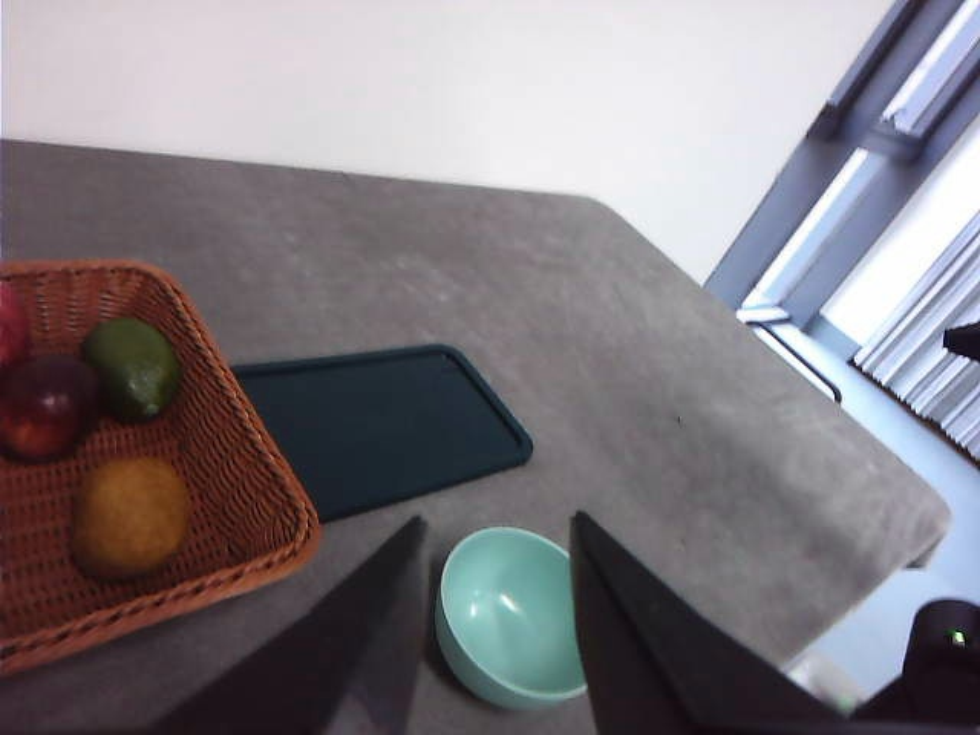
<question>Would the gripper have to move left or right to meet the brown wicker basket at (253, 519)?</question>
<answer>Left</answer>
<question>How far are the pincers' tips from the red apple at (49, 406)?</question>
<answer>38.8 centimetres</answer>
<question>Along the approach direction, how far is the brown wicker basket past the fingertips?</question>
<answer>27.2 centimetres</answer>
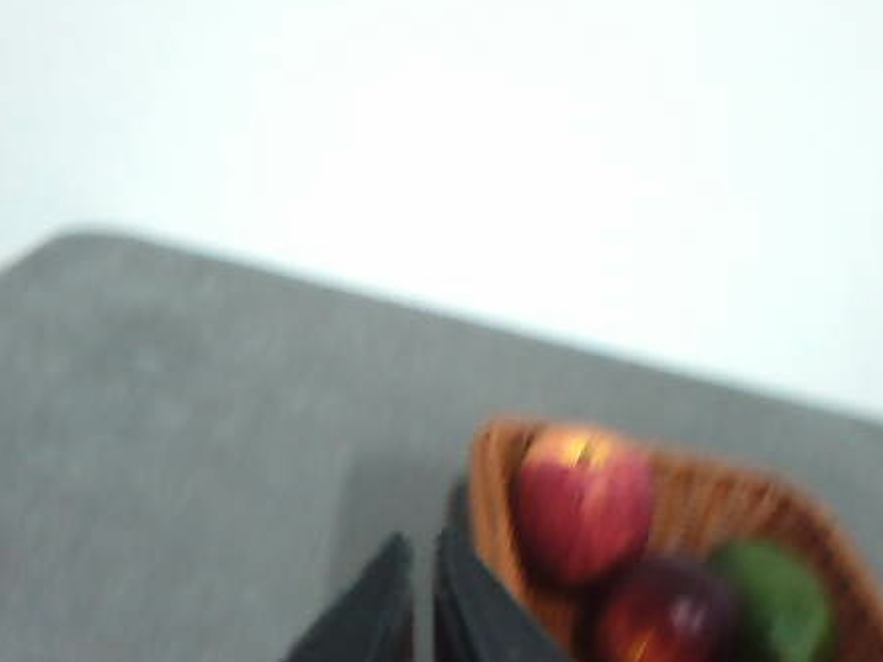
<question>Would the gripper have to move left or right to meet the green fruit?</question>
<answer>Right</answer>
<question>How far are the pincers' tips from the red apple at (583, 503)?</question>
<answer>30.9 centimetres</answer>
<question>Along the approach direction, how far is the green fruit past the fingertips?</question>
<answer>21.5 centimetres</answer>
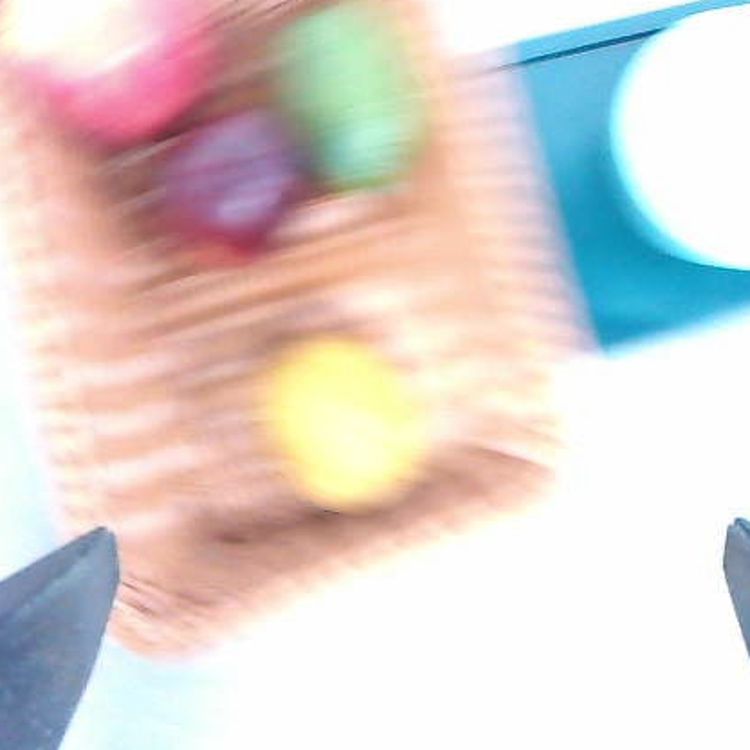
<question>How far are the pincers' tips from the wicker basket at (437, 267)?</question>
<answer>25.8 centimetres</answer>
